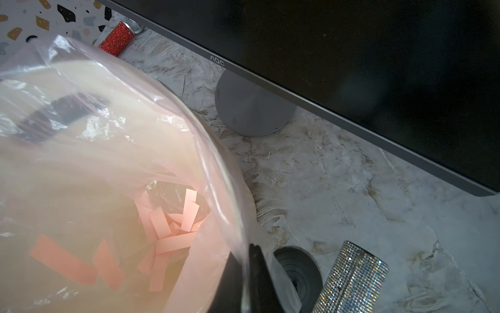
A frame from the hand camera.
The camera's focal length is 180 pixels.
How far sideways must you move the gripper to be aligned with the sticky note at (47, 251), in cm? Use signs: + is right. -21.6
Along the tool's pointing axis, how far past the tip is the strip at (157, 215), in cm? 16.4
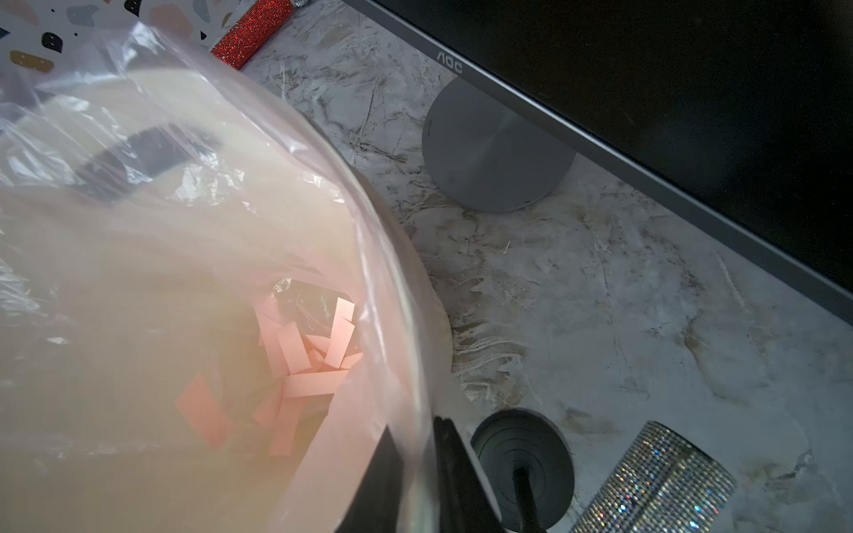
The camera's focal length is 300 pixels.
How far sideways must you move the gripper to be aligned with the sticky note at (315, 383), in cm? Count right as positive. -10.9
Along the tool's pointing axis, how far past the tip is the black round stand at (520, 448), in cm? 15.1
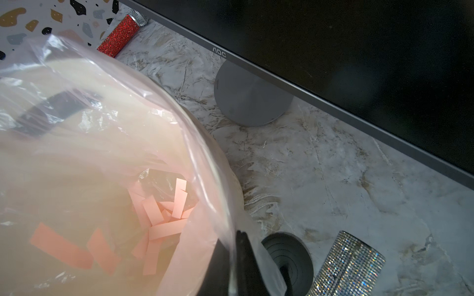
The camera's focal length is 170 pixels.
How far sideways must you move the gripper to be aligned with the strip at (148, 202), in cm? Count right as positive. -15.6
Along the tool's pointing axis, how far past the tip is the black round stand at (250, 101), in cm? 34.2
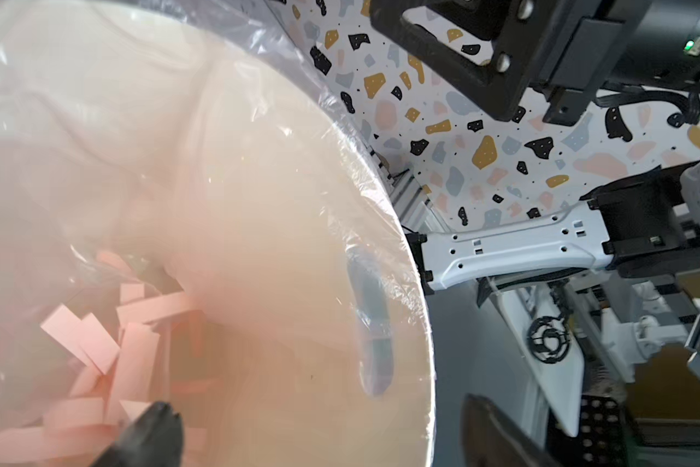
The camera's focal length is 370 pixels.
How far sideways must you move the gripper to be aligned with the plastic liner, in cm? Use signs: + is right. -11.6
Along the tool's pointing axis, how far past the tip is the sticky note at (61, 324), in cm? 13.8
